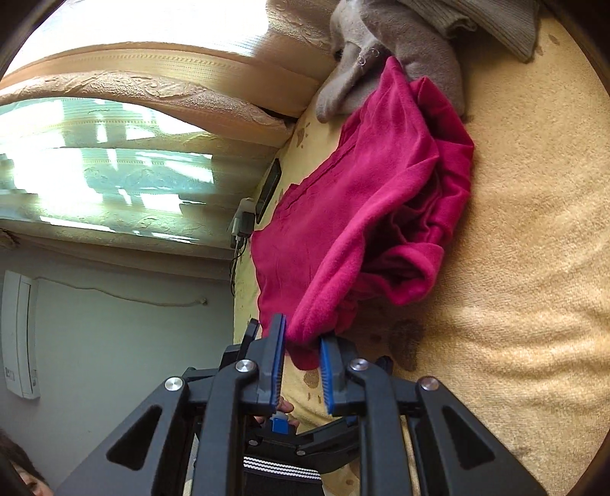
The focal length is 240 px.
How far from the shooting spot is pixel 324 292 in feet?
0.328

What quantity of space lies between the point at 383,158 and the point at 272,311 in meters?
0.303

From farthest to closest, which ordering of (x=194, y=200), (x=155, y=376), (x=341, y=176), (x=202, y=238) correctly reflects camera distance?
(x=155, y=376)
(x=202, y=238)
(x=194, y=200)
(x=341, y=176)

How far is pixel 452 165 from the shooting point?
0.117 metres

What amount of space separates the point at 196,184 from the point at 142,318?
3.267 ft

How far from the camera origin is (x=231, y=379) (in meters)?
0.071

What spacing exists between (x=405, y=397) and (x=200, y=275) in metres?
1.271

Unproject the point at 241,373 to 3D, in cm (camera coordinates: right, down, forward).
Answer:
(-2.1, 4.1, 7.4)

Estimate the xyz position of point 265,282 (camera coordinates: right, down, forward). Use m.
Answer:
(-0.064, 0.043, 0.418)

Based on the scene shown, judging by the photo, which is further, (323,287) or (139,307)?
(139,307)

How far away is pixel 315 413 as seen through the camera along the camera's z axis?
0.249 m

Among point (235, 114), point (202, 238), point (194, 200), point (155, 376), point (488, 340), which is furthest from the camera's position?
point (155, 376)

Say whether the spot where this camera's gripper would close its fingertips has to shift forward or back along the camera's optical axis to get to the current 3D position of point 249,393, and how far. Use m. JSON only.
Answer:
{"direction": "back", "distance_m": 0.060}

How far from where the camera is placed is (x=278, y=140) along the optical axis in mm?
452

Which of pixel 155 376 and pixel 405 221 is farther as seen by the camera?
pixel 155 376

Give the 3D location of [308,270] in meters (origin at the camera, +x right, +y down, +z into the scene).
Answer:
(0.010, 0.014, 0.284)

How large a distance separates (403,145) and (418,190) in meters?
0.059

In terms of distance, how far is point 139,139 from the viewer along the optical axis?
14.52 inches

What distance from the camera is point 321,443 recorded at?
5.40 inches

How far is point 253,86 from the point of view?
329 millimetres

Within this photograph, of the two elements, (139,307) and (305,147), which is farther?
(139,307)

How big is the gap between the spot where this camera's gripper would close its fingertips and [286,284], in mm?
217

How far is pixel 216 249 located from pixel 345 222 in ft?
2.889

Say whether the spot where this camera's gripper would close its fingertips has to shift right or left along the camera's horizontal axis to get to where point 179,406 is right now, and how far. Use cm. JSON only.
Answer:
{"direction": "left", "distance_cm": 4.0}

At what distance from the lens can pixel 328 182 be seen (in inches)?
11.14

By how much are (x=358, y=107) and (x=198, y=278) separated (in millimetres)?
1354

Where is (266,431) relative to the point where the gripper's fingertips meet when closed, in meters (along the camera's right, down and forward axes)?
(-0.028, 0.099, 0.018)
